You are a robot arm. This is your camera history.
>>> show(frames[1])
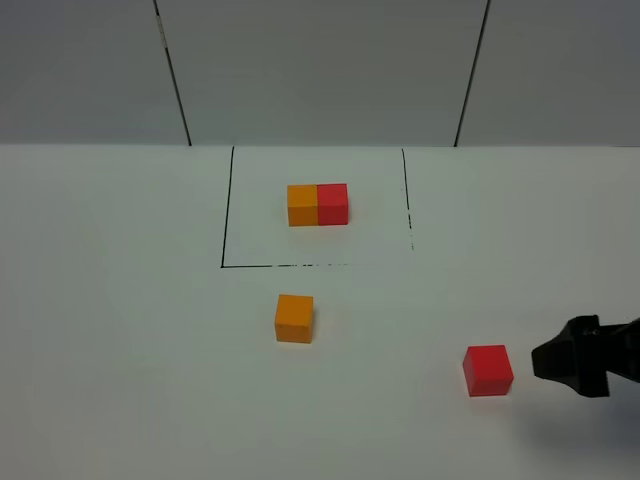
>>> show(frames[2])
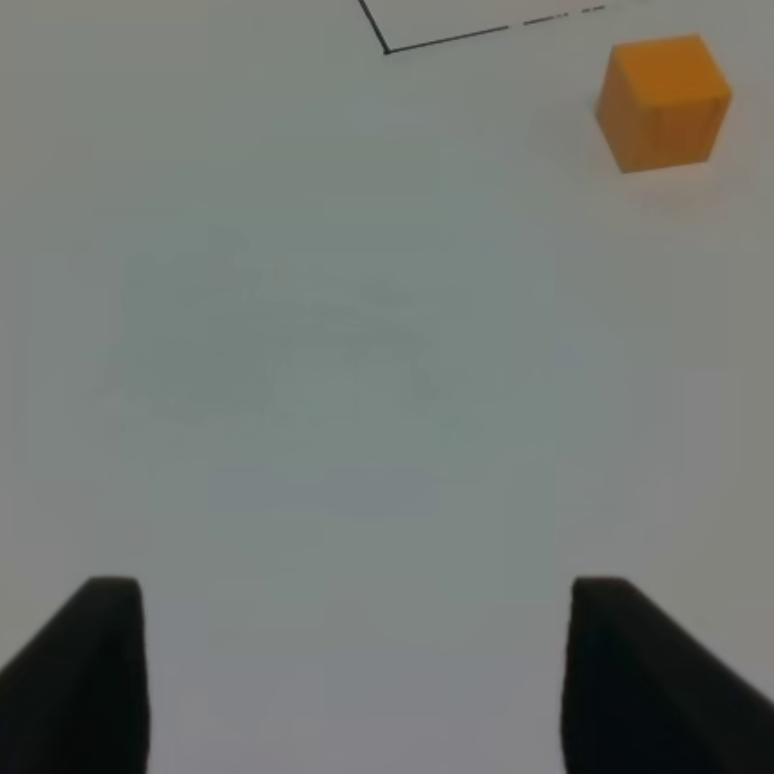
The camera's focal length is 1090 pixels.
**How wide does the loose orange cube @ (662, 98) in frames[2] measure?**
Best guess: 5.6 cm.

